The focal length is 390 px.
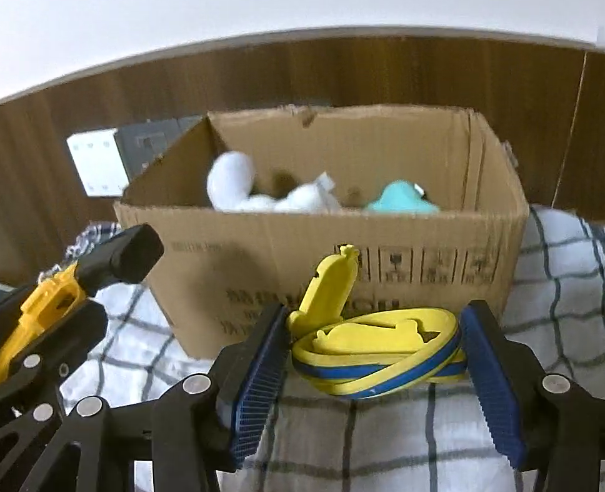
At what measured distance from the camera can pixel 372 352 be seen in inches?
4.04

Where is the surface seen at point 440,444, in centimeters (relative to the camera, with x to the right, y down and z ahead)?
(8.5, 13.5, 22.1)

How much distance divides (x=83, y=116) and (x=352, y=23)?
33.3 centimetres

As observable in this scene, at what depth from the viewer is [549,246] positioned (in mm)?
323

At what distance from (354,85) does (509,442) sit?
324mm

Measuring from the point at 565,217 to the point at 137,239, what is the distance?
0.396m

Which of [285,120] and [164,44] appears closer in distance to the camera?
[285,120]

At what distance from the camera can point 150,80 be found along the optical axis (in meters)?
0.357

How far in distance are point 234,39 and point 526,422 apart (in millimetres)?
381

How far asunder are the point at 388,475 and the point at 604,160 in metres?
0.377

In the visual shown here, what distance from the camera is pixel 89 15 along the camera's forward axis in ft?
1.161

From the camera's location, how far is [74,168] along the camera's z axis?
45.3cm

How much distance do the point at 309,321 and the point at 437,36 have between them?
11.22 inches

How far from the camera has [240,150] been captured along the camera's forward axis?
0.330 metres

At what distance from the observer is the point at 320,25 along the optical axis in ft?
1.096

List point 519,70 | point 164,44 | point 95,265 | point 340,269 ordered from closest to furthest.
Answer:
point 340,269
point 95,265
point 519,70
point 164,44

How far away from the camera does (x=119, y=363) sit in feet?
0.991

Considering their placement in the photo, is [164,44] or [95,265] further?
[164,44]

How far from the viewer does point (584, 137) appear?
0.306 m

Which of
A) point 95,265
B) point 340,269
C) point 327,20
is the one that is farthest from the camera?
point 327,20

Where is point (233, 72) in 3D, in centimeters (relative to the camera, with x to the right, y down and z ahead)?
(-7.1, -16.2, 33.9)

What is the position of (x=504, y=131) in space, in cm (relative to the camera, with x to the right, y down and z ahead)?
(19.4, -11.0, 32.6)

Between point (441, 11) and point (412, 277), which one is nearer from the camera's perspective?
point (412, 277)
